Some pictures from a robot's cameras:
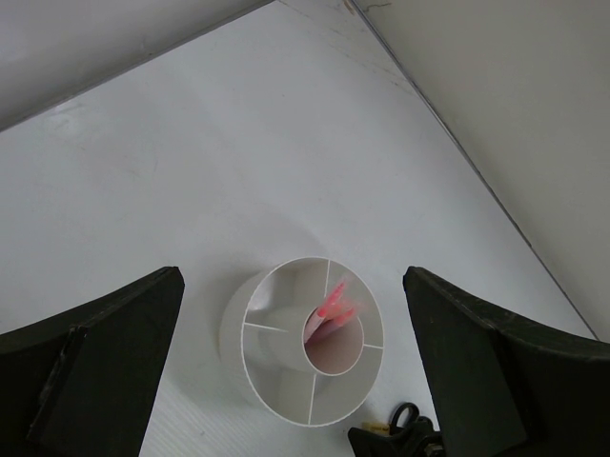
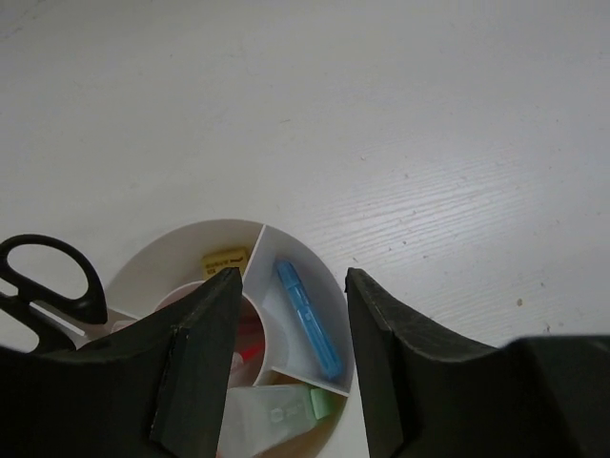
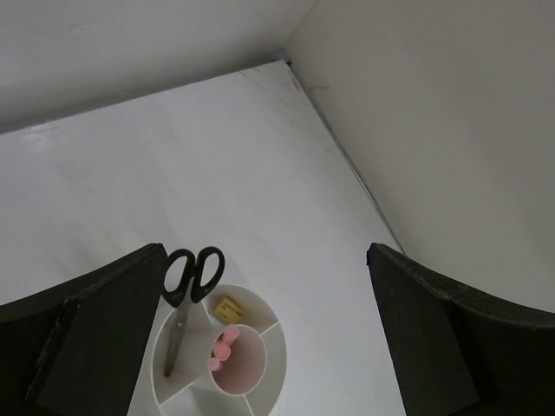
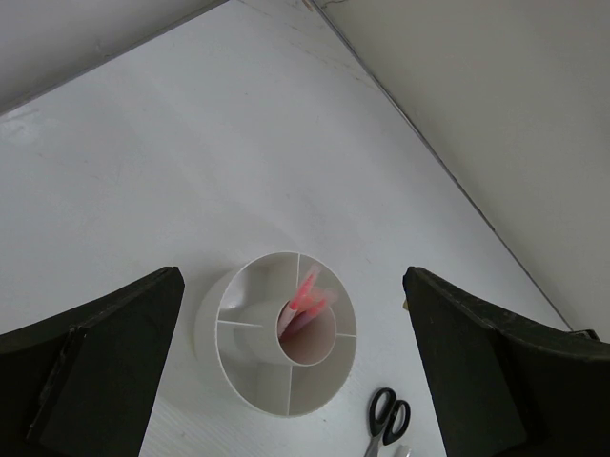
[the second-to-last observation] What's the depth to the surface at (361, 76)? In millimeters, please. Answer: 637
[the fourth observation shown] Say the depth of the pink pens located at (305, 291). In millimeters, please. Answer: 307
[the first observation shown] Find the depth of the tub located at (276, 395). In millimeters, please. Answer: 355
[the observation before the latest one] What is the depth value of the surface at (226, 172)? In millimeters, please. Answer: 515
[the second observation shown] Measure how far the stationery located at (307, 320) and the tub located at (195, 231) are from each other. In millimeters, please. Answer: 84
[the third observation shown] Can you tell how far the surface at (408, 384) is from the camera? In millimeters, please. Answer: 106
